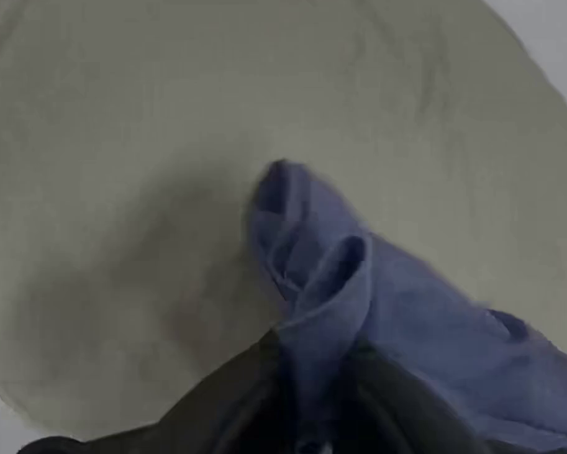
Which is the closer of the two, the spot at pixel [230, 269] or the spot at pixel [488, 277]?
The spot at pixel [230, 269] sits closer.
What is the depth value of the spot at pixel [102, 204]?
The camera is 15.9 cm from the spot at pixel [102, 204].
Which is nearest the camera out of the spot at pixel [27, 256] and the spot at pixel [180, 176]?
The closer one is the spot at pixel [27, 256].
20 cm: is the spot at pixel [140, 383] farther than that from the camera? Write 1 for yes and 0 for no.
0
